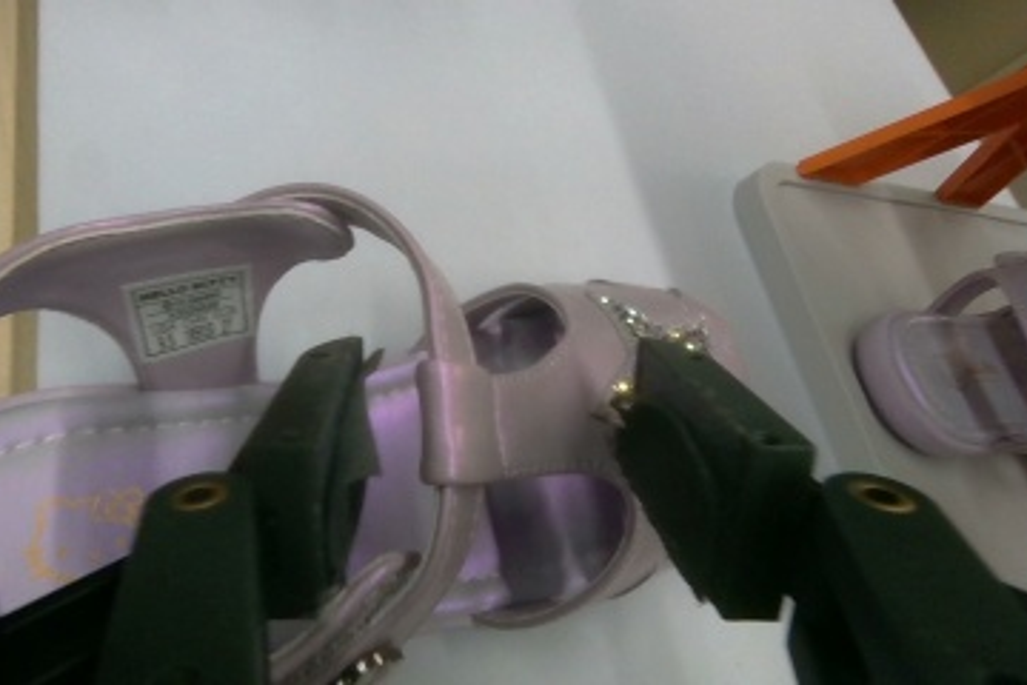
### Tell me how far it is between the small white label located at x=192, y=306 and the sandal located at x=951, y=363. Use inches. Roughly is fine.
10

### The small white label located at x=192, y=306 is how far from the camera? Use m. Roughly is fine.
0.10

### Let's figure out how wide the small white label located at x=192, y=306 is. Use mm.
17

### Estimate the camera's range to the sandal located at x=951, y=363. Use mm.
213

